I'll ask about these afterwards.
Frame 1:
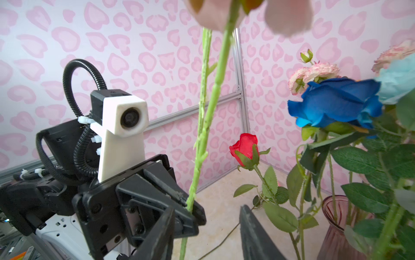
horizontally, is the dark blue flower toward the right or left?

right

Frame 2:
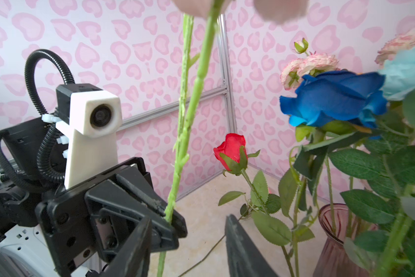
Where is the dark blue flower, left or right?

right

